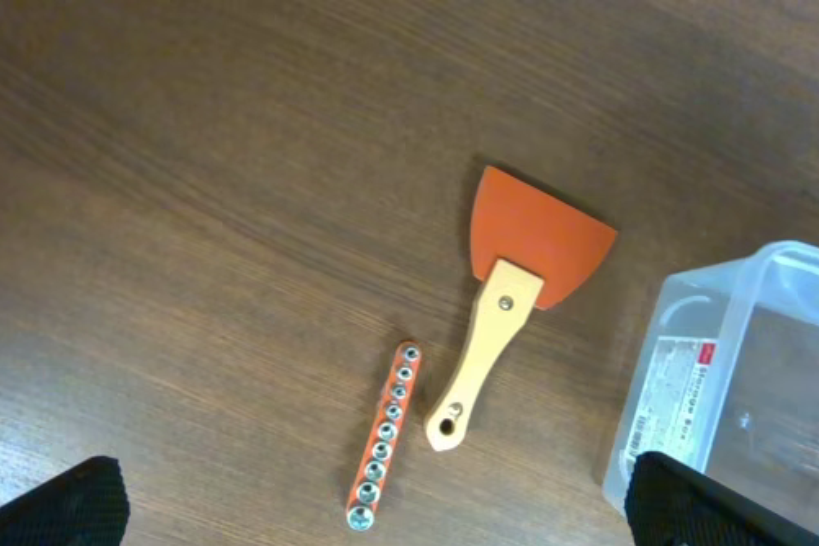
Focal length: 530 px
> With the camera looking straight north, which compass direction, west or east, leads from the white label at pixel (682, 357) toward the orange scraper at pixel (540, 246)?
west
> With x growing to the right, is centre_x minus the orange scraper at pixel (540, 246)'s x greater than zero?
no
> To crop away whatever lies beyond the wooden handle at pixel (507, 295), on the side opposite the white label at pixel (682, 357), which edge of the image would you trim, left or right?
left
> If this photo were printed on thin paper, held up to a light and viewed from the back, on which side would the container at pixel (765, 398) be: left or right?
left
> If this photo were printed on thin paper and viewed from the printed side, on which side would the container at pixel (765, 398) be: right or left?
right
